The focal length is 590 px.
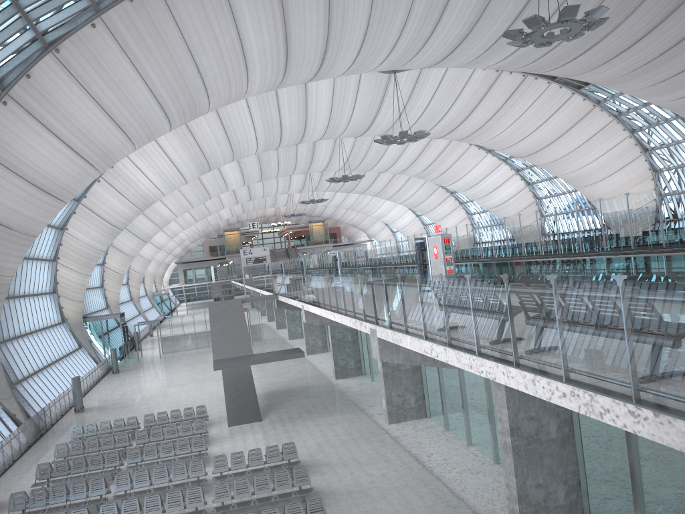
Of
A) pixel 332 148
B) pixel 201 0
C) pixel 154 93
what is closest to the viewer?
pixel 201 0

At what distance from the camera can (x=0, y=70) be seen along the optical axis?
2054cm

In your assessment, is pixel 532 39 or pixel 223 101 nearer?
pixel 532 39

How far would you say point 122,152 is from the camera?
2847 centimetres

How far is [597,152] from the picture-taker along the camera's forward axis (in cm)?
5076

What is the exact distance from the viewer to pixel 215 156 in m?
45.1

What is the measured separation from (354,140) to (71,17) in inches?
1696

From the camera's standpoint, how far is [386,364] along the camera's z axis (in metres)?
22.8

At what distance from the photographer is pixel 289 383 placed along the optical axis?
32422 mm

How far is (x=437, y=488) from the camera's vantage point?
15999 mm

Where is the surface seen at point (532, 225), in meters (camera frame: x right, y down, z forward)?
(5.66, -0.93, 17.65)

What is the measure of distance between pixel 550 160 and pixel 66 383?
141 feet

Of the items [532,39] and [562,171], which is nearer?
[532,39]

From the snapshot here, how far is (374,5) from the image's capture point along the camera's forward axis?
26.4m

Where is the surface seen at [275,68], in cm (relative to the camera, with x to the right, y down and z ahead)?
(-325, -910, 2867)

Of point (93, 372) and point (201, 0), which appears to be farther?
point (93, 372)

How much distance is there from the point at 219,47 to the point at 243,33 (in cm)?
121

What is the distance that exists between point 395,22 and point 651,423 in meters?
26.3

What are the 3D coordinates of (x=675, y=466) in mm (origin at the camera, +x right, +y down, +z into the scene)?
(5881, 3706, 10483)

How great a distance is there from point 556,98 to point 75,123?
36.2 metres

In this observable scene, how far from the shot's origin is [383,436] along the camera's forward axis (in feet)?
69.1

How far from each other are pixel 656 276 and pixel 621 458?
9.06 metres

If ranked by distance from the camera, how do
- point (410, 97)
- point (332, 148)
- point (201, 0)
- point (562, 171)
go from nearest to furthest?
point (201, 0), point (410, 97), point (562, 171), point (332, 148)
